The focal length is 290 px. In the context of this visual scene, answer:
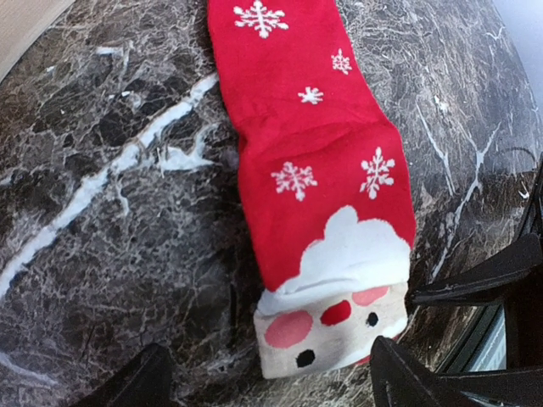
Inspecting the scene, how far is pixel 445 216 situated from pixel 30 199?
0.226 m

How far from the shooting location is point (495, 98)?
0.244 metres

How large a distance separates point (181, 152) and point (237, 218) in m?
0.033

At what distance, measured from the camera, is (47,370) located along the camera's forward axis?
0.076m

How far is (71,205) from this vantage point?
86 mm

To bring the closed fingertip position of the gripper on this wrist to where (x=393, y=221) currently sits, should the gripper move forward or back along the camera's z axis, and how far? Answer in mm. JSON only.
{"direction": "forward", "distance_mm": 27}

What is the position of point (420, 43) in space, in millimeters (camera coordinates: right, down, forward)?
(121, -125, 180)

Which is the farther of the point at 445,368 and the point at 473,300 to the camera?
the point at 445,368

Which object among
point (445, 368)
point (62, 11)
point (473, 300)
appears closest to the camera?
point (62, 11)

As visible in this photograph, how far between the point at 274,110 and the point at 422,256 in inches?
4.97

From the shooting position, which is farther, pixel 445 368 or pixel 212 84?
pixel 445 368

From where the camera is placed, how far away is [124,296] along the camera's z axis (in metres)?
0.092

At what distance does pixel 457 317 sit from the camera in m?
0.179

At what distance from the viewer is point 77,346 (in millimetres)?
82

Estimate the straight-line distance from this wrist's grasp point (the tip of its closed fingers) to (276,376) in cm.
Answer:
1.3

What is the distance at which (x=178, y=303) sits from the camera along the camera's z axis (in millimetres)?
100

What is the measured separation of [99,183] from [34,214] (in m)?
0.027

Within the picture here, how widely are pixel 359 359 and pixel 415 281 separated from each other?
0.228ft

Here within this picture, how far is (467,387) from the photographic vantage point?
99mm

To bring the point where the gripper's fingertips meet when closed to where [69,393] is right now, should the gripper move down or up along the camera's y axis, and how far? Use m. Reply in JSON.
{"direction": "down", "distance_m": 0.021}

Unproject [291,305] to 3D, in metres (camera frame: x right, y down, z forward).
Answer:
(0.009, 0.035, 0.098)

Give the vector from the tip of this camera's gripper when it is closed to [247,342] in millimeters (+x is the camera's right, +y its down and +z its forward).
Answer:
(-9, 5, 20)

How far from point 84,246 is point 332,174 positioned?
9.0cm

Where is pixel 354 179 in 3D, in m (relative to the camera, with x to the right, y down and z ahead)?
(0.034, -0.010, 0.105)

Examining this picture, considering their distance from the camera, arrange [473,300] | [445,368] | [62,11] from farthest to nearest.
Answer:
[445,368], [473,300], [62,11]

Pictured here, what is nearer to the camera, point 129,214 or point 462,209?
point 129,214

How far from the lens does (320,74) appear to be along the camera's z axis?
12.3 centimetres
